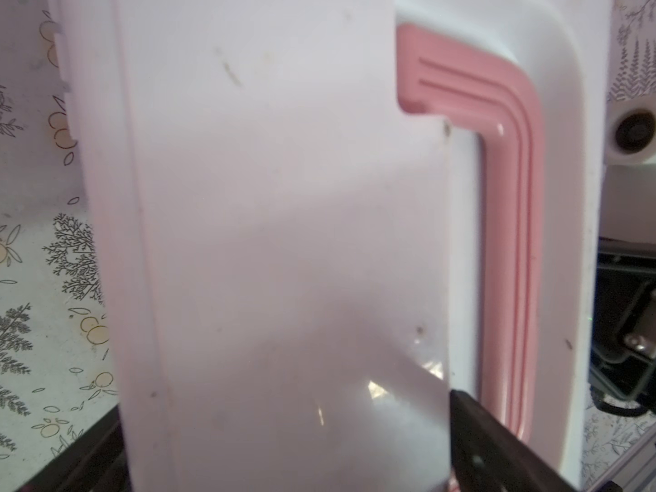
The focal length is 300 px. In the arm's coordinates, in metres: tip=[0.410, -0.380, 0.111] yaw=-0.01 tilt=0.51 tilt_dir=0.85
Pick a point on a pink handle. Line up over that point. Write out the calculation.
Pink handle: at (455, 81)
Spot straight below the gripper: (241, 304)
Gap right in the image ≈ 0.029 m
Gap up in the image ≈ 0.085 m
Image right, in the arm's axes = (cos(yaw), sin(yaw)) = (cos(-0.01), sin(-0.01)) = (1.000, -0.010)
Image up, in the arm's axes = (-sin(yaw), cos(yaw)) = (0.010, 1.000)
Move = gap right * image right + gap up * image up = 0.029 * (1.000, -0.010) + 0.085 * (0.010, 1.000) = (0.030, 0.085) m
Goal = tip + move = (0.410, -0.380) + (0.030, 0.085) = (0.440, -0.295) m
Length of the move = sqrt(0.030^2 + 0.085^2) = 0.090 m
Lined up before moving (within 0.02 m)? 0.090 >= 0.02, so no
